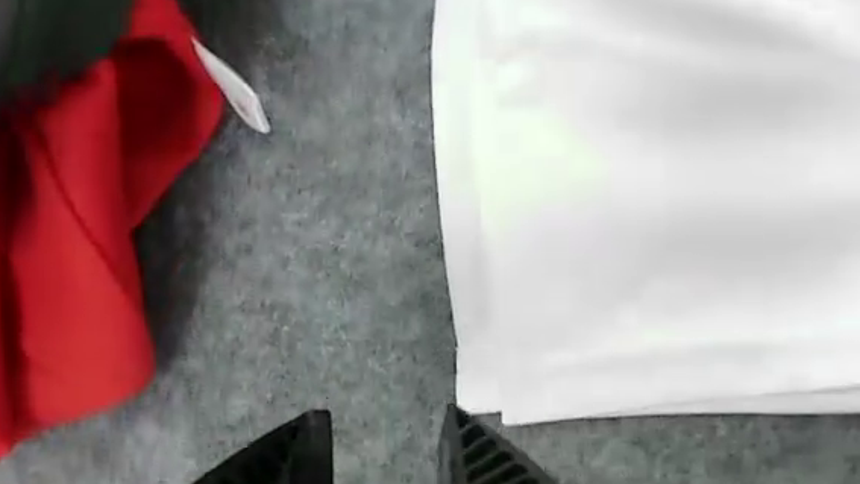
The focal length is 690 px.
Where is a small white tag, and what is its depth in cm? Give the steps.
Location: (238, 91)
Endpoints: (201, 43), (268, 133)
Span in pixels = sqrt((268 - 201)^2 + (133 - 43)^2) = 112 px
Physical span: about 2.0 cm
Distance from the camera = focal length * physical span / span in pixels = 690 * 2.0 / 112 = 12.3 cm
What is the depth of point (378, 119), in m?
0.153
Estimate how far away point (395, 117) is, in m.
0.152
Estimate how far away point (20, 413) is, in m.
0.142
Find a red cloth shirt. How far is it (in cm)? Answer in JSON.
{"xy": [18, 334], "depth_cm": 13.8}
